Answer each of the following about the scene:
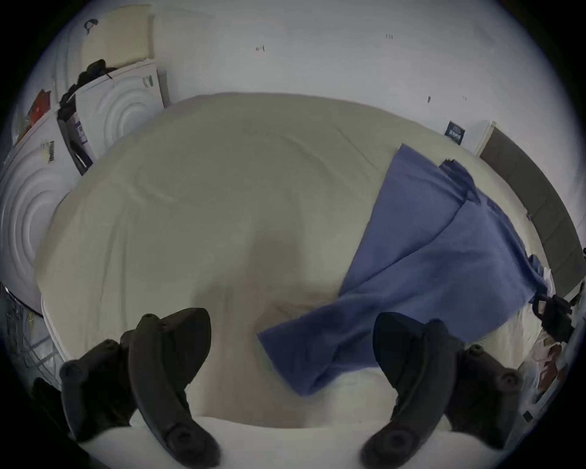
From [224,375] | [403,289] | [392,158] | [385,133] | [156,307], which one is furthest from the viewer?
[385,133]

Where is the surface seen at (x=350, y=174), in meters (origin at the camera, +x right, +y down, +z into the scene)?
(0.084, -0.090, 0.238)

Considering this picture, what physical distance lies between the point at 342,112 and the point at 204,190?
1.770 feet

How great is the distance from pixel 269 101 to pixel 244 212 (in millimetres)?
583

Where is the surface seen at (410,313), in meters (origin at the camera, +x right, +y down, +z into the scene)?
(0.115, 0.077, 0.133)

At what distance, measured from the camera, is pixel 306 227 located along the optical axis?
0.582 ft

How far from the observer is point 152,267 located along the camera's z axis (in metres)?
0.141

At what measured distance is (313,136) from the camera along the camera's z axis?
1.021 ft

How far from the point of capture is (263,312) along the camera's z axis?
130 mm

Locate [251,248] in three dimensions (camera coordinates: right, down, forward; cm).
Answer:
(-4.0, 1.2, 16.1)

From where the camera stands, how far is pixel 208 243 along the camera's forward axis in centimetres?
16.1

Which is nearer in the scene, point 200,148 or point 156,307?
point 156,307

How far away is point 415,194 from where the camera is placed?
221 mm

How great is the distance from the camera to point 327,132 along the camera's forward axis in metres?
0.333

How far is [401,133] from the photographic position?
0.434m

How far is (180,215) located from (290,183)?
0.465 ft

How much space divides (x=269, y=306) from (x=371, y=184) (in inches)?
8.29

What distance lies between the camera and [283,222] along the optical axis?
18.0 centimetres

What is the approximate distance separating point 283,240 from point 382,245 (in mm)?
106

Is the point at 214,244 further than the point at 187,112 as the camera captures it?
No

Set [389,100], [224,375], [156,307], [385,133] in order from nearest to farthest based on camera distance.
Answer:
[224,375] < [156,307] < [385,133] < [389,100]

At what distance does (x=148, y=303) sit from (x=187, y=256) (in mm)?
65

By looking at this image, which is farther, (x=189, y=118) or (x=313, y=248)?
(x=189, y=118)
